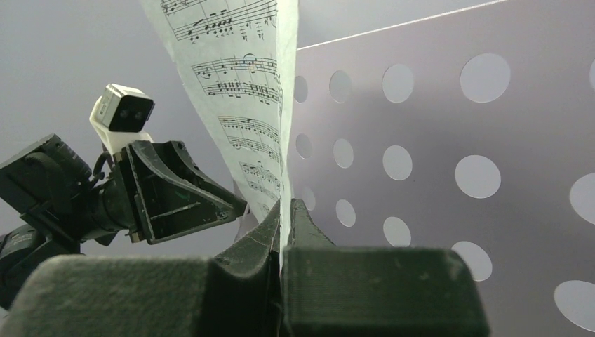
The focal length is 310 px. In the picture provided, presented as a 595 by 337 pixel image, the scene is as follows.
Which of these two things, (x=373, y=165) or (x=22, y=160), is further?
(x=22, y=160)

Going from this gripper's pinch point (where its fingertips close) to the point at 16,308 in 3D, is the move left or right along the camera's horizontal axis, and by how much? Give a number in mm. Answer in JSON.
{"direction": "left", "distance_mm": 24}

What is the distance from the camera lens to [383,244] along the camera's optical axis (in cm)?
19.2

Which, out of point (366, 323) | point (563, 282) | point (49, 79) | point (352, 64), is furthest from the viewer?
point (49, 79)

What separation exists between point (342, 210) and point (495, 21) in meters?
0.141

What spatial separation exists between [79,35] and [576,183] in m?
0.731

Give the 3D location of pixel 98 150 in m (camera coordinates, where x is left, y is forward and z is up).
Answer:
(0.409, 0.603, 0.033)

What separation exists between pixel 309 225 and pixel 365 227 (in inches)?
4.20

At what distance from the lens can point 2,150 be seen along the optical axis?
54.0 centimetres

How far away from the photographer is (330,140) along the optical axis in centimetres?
21.0

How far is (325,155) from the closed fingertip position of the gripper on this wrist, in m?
0.077

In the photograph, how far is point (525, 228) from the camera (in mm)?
124

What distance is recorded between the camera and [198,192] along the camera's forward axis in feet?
0.941

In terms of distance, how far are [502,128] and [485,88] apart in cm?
1.8

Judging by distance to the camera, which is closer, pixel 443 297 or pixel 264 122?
pixel 443 297

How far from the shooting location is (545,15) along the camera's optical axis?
10.5 cm

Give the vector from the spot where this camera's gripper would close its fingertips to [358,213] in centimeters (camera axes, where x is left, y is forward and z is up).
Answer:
(-4.3, 5.5, -1.2)

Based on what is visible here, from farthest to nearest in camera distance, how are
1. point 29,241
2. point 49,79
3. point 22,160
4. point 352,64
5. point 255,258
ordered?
point 49,79, point 29,241, point 22,160, point 352,64, point 255,258

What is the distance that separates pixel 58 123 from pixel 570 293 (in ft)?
2.418

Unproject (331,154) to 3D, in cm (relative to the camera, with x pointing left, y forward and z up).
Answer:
(-2.0, 21.3, 0.9)

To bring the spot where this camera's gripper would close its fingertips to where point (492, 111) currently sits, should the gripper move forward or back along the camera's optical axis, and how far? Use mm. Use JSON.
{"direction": "back", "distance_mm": 25}

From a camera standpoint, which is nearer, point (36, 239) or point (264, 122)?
point (264, 122)

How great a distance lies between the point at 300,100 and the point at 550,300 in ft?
0.590

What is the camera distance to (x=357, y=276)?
0.032 metres

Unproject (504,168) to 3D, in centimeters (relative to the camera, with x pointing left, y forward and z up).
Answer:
(-8.3, 12.5, 0.0)

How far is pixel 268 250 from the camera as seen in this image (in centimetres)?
8.3

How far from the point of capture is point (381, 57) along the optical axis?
6.40 inches
